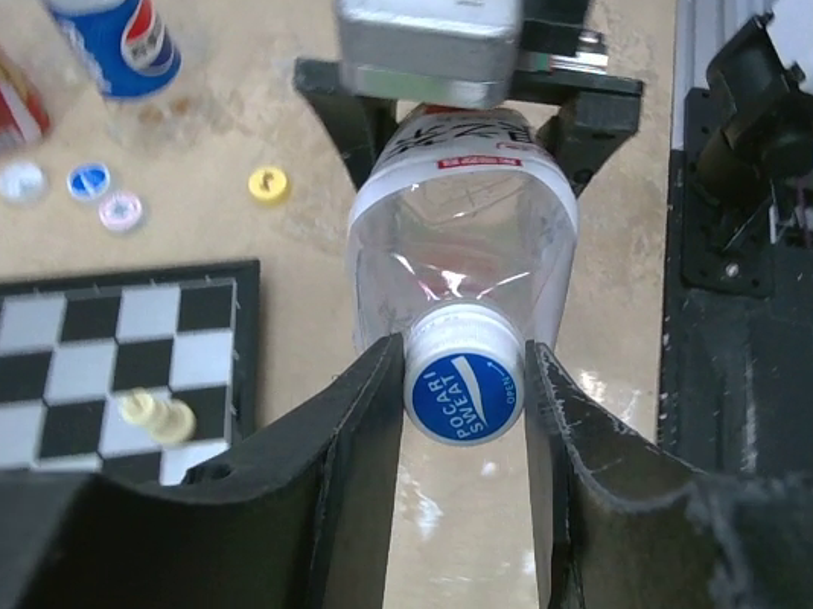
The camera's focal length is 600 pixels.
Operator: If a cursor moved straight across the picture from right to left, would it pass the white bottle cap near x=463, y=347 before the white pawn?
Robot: yes
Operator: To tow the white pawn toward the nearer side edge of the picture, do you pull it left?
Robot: yes
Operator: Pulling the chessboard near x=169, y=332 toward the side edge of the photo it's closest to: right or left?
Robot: left
